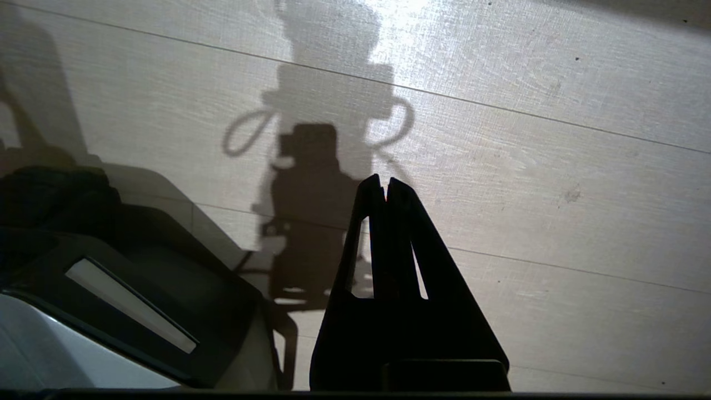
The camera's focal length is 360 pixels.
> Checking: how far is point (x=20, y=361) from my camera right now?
About 0.249 m
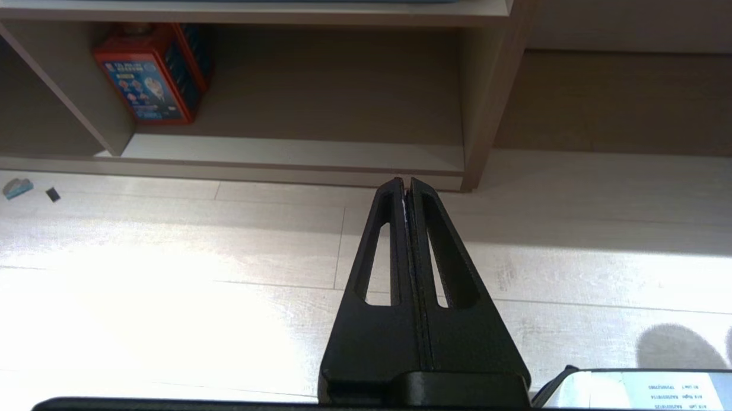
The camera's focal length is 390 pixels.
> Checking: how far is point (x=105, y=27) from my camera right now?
About 0.814 m
